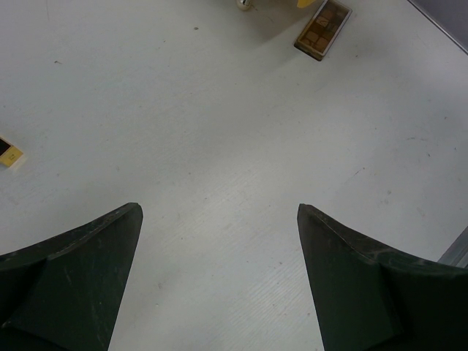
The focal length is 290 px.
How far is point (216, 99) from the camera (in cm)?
41.0
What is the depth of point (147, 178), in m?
0.359
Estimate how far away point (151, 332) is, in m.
0.307
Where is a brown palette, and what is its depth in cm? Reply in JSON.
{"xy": [317, 36], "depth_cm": 46.6}
